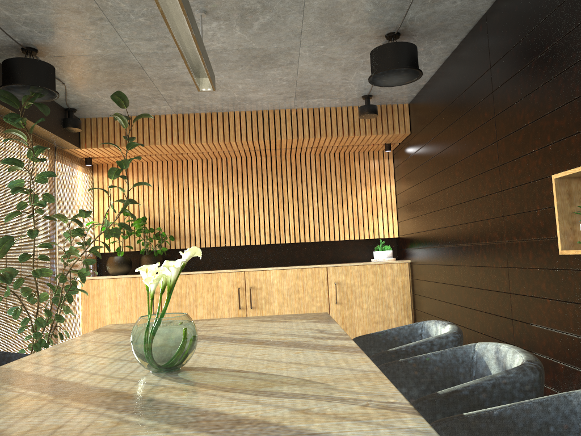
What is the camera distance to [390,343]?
11.2 ft

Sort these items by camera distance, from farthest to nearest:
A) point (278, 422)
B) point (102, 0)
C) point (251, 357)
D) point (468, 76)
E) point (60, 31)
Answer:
point (468, 76), point (60, 31), point (102, 0), point (251, 357), point (278, 422)

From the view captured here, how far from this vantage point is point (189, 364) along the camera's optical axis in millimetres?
2330

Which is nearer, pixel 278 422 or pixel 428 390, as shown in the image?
pixel 278 422

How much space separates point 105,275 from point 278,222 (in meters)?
2.94

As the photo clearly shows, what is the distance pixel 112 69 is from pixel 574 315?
191 inches

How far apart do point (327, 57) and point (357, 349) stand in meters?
3.71

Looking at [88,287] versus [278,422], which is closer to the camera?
[278,422]

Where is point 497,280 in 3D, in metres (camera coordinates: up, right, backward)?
(-0.57, 1.86, -4.54)

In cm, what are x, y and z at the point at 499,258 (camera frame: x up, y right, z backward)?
(-36, 186, -448)

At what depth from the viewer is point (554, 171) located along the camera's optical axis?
139 inches

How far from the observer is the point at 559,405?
5.33 ft

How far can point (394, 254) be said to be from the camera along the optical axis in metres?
8.32

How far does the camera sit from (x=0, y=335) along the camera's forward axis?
5240 millimetres

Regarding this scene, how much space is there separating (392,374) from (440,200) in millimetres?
3811

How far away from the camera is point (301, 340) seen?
2830mm

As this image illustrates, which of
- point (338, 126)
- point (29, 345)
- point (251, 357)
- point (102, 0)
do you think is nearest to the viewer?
point (251, 357)

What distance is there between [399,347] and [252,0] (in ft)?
9.64

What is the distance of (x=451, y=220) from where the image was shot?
5635 millimetres

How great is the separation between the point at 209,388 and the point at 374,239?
6.68 meters

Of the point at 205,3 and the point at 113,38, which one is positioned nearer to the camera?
the point at 205,3

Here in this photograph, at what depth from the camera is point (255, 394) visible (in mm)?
1756

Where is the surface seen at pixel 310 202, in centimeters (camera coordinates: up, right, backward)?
(24, 33, -815)
